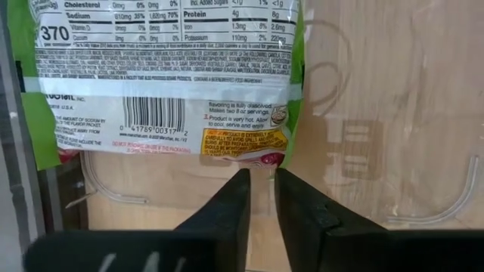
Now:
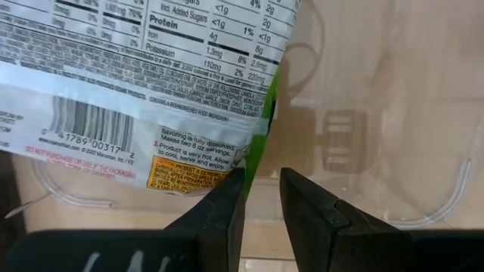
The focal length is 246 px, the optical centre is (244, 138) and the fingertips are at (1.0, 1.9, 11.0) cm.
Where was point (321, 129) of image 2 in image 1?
[339, 138]
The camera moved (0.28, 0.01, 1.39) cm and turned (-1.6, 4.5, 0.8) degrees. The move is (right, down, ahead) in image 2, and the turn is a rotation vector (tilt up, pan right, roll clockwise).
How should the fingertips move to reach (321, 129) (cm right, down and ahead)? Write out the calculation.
Match in image 1: (339, 138)
Lens distortion: small
With the camera's turn undone = (339, 138) rotated by (1.6, -4.5, -0.8) degrees = (317, 130)
Disparity in x = 317 − 321 = -4 px, too small to triangulate
Estimated depth ≈ 12.0 cm
Right of the camera = (x − centre x) × depth / focal length = (321 − 244) × 12.0 / 246 = 3.8 cm
Down from the camera = (y − centre y) × depth / focal length = (129 − 138) × 12.0 / 246 = -0.4 cm
From the fingertips = (right, down, depth) − fingertips = (3.8, -0.4, 12.0) − (1.0, 1.9, 11.0) = (2.8, -2.3, 1.0) cm
Would the fingertips close on that exact spot? no
